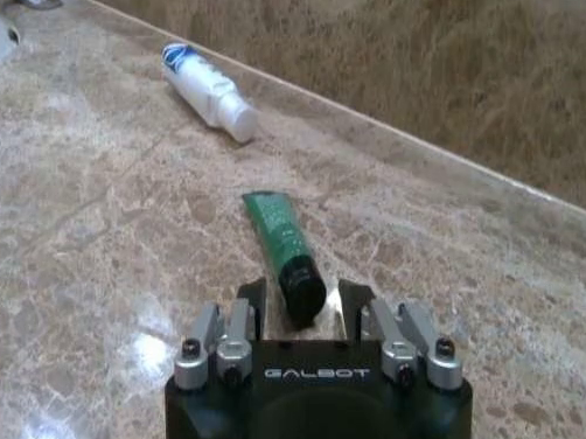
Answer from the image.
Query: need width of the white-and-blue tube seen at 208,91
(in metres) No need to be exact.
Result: 0.04 m
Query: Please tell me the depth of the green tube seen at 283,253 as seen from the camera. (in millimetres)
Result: 221 mm
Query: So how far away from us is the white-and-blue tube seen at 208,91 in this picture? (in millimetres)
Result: 356 mm
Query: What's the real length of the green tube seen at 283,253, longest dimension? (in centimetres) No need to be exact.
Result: 8 cm
